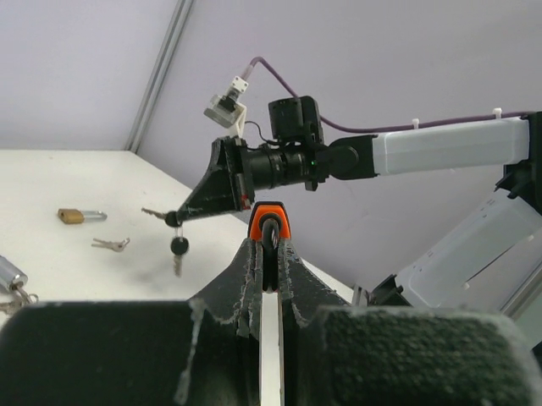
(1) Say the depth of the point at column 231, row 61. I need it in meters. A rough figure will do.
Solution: About 0.84 meters.
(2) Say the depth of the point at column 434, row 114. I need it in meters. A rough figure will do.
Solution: About 0.71 meters.
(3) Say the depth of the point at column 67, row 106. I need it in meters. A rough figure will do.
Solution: About 0.71 meters.
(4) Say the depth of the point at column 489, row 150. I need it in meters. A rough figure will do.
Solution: About 0.40 meters.
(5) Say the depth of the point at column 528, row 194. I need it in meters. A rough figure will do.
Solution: About 0.39 meters.
